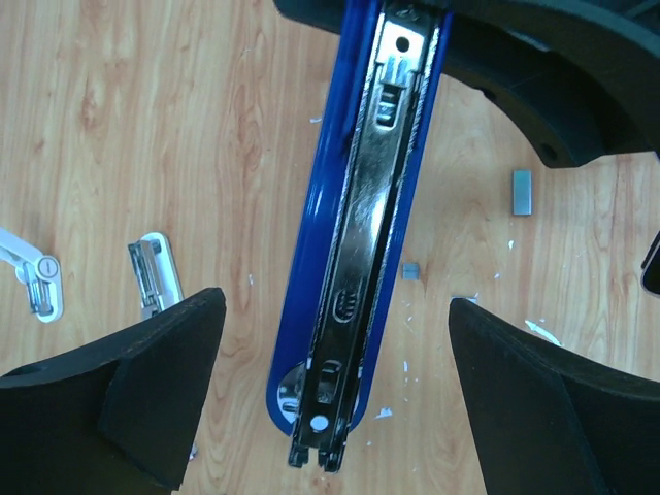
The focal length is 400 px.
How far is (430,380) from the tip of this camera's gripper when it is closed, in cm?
20.2

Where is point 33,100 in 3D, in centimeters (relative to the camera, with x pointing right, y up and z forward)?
(-33.3, 16.6, 43.7)

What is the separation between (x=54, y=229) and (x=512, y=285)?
0.449m

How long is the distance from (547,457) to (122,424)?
0.085m

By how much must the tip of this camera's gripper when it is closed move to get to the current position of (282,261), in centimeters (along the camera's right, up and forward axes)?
(-4.7, 1.0, 20.5)

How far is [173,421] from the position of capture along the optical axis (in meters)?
0.106

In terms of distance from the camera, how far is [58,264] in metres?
0.412

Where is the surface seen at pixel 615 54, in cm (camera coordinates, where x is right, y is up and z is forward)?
(6.4, 4.6, 9.2)

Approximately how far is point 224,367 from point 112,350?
0.960 ft

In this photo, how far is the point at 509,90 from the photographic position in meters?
0.134

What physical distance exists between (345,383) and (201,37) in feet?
1.288

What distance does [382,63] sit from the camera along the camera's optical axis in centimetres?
10.1

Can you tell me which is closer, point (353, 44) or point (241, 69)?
point (353, 44)

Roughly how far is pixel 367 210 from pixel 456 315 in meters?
0.058

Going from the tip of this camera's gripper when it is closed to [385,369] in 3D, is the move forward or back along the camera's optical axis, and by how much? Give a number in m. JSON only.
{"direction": "forward", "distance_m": 0.177}

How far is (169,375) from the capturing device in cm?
10.3

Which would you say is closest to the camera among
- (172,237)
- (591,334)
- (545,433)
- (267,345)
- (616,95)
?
(545,433)

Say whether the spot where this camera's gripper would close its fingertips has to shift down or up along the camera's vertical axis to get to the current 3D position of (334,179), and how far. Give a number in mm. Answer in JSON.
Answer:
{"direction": "up", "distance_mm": 38}

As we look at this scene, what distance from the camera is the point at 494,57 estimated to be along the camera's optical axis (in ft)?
0.421

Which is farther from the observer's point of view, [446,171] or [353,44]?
[446,171]

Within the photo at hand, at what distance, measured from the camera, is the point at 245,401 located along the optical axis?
1.165 feet

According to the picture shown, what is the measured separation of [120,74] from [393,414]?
1.382 ft

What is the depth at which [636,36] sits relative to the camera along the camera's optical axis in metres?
0.086

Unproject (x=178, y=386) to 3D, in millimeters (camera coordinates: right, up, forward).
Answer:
(-43, -37, 109)

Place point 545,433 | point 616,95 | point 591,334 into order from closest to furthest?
point 545,433, point 616,95, point 591,334

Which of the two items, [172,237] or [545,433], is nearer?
[545,433]

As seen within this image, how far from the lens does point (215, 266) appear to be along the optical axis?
1.215 ft
